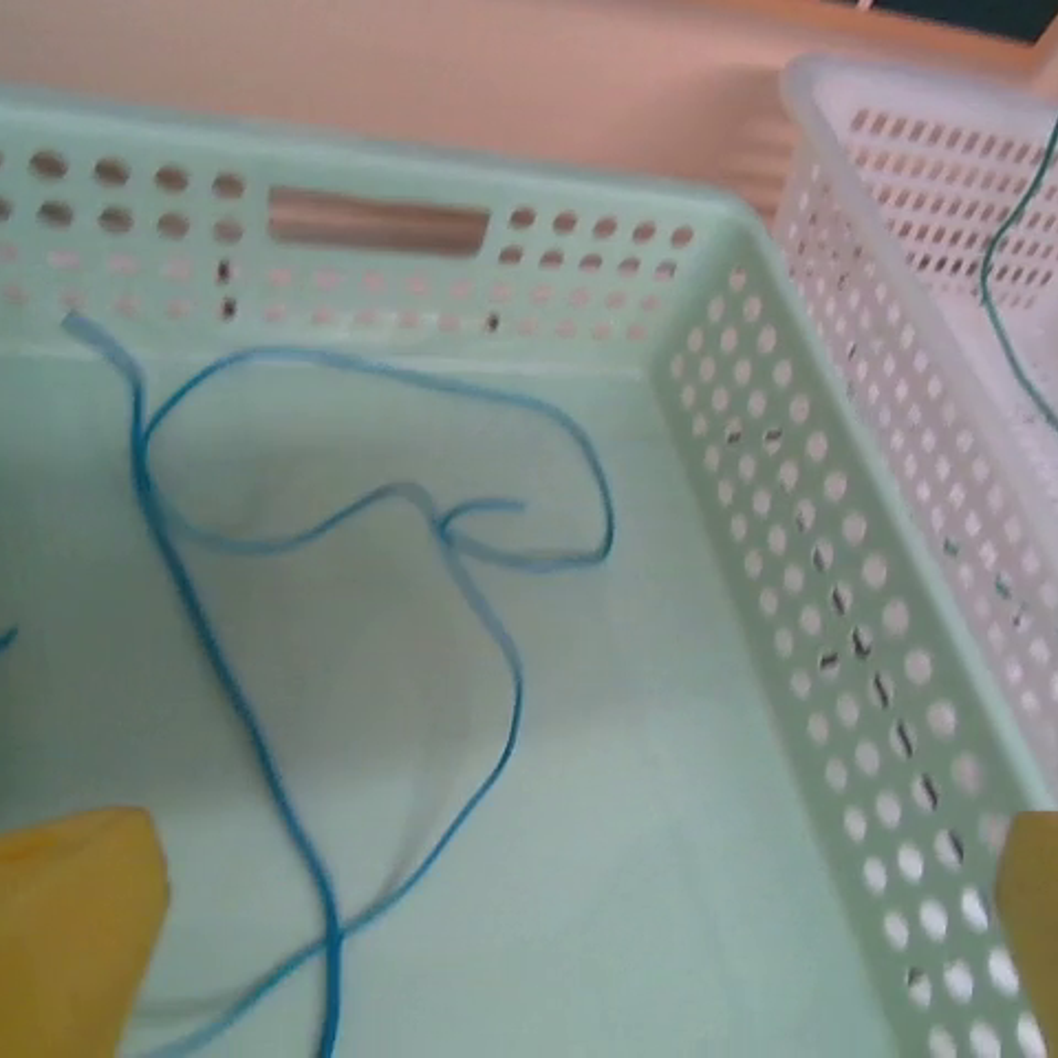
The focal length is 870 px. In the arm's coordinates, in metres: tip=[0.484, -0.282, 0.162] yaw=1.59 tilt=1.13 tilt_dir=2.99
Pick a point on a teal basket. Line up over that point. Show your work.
Teal basket: at (732, 849)
Going straight down, the gripper lands at: (368, 1024)
Error right in the image ≈ 0.100 m
Error up in the image ≈ 0.050 m
Image right, in the arm's axes = (cos(yaw), sin(yaw)) = (cos(1.59), sin(1.59)) = (-0.019, 1.000)
Image up, in the arm's axes = (-sin(yaw), cos(yaw)) = (-1.000, -0.019)
Move = error right × image right + error up × image up = 0.100 × (-0.019, 1.000) + 0.050 × (-1.000, -0.019) = (-0.052, 0.099) m
New position = tip + move = (0.484, -0.282) + (-0.052, 0.099) = (0.432, -0.183) m
Distance to move = √((-0.052)² + 0.099²) = 0.112 m
Already lined up (within 0.02 m)? 0.112 ≥ 0.02, so no
